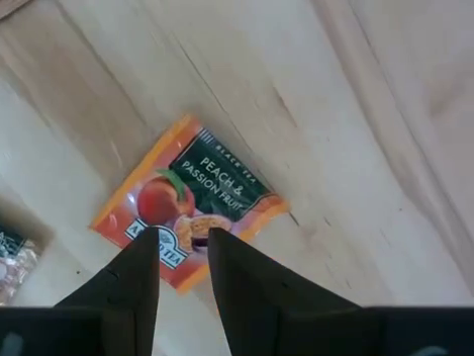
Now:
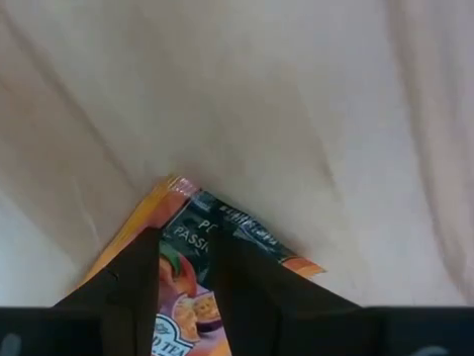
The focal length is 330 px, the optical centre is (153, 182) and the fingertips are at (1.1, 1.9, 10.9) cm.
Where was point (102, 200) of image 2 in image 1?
[126, 136]
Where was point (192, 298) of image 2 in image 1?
[190, 218]
